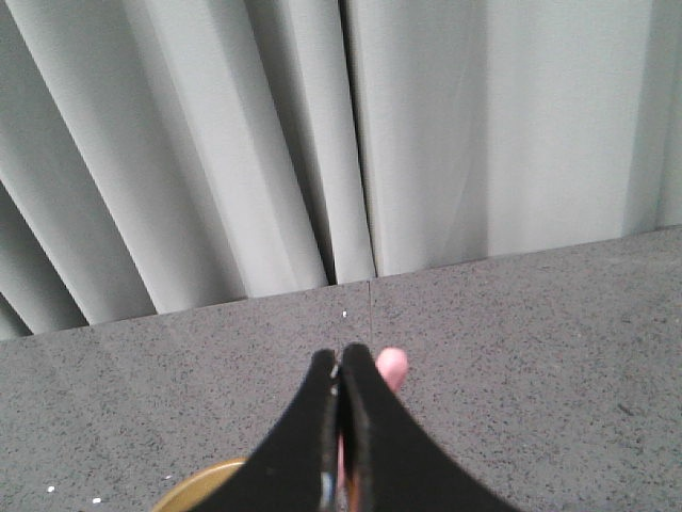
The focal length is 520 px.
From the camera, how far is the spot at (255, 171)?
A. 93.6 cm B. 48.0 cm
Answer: B
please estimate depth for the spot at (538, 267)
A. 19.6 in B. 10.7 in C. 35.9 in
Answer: A
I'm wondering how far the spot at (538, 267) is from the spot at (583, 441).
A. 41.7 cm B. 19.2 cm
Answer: B
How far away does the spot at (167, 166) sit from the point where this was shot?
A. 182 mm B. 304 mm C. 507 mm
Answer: C
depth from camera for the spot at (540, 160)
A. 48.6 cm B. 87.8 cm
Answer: A
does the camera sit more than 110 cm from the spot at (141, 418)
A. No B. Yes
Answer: A
